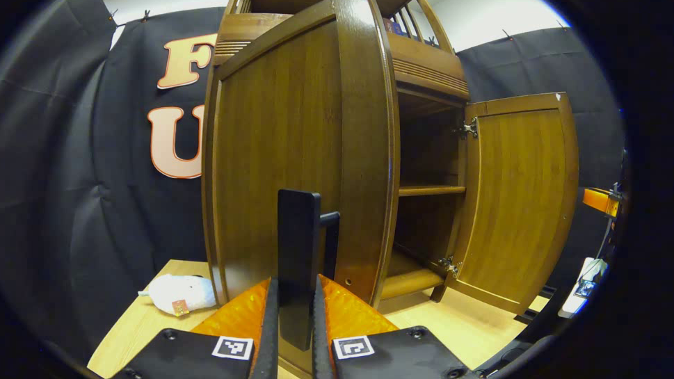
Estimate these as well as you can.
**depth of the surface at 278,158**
0.201 metres

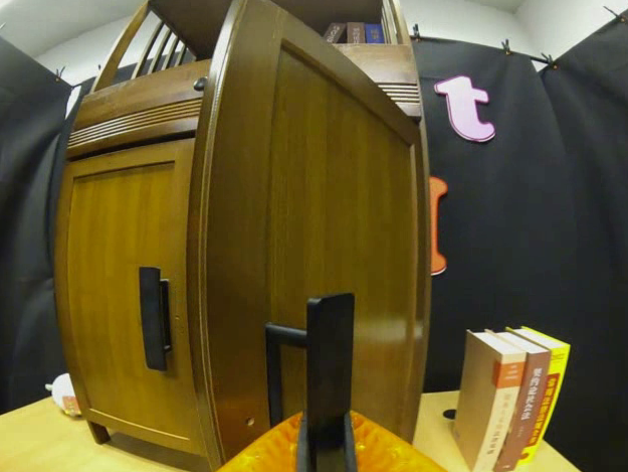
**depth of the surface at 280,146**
0.179 metres

